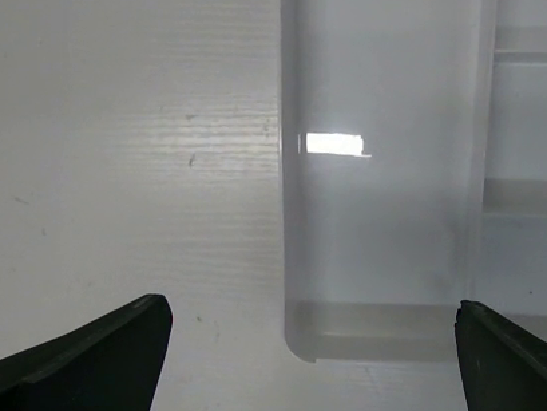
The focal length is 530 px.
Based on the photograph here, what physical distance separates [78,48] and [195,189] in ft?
0.353

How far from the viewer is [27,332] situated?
36.5 cm

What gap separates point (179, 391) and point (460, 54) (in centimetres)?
27.0

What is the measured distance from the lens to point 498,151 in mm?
284

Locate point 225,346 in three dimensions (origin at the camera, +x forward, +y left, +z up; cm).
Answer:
(33.5, 3.0, -9.0)

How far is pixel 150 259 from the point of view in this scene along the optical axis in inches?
13.33

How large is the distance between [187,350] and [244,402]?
50 millimetres

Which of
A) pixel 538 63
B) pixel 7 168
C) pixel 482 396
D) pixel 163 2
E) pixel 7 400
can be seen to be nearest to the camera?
pixel 7 400

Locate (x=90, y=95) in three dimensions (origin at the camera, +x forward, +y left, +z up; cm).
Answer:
(33.4, 10.9, 6.5)

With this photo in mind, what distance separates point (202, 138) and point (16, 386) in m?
0.247

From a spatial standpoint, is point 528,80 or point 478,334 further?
point 528,80

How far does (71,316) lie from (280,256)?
148 mm

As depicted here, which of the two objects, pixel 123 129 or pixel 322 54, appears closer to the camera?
pixel 322 54

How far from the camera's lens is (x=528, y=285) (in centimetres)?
28.7

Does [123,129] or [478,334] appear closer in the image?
[478,334]

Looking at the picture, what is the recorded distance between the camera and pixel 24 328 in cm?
36.4

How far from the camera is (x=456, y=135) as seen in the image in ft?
0.950

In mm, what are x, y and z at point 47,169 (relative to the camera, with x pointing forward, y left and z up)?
(346, 140, 22)

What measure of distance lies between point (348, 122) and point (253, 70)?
0.205 feet

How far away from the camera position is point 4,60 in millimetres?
343

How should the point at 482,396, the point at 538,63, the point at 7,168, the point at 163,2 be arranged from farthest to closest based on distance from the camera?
the point at 7,168, the point at 163,2, the point at 538,63, the point at 482,396

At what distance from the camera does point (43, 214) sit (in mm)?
351

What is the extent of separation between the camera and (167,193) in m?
0.331
